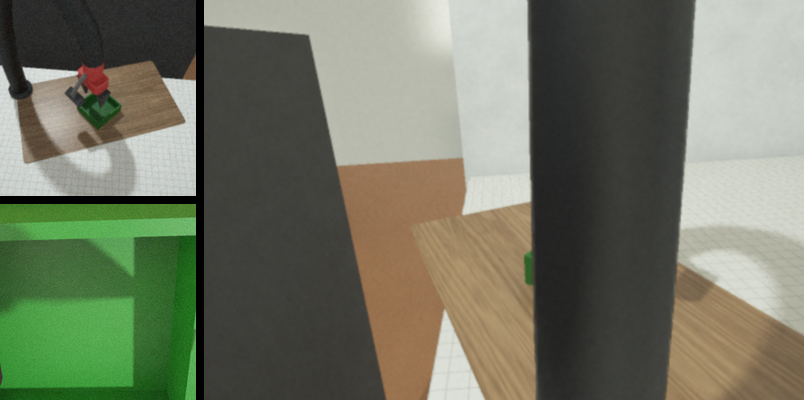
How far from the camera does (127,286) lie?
147 millimetres

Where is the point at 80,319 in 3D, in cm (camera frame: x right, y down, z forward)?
(-0.9, 1.0, 15.8)

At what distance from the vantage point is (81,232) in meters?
0.096

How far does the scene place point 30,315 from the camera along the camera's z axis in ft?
0.519

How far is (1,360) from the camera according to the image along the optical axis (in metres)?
0.173

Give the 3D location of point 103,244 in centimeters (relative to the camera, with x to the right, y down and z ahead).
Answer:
(0.3, -2.7, 13.7)

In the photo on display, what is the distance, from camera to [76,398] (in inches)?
6.98

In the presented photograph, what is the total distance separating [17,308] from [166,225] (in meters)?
0.094

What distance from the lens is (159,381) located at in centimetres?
17.6

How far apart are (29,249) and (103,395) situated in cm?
9.7

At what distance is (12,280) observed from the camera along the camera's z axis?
0.149 metres

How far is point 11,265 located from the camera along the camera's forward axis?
0.145m

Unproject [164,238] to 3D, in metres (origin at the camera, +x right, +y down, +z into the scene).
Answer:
(0.031, -0.029, 0.135)

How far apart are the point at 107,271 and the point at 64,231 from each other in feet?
0.165

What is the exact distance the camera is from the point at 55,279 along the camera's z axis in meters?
0.147
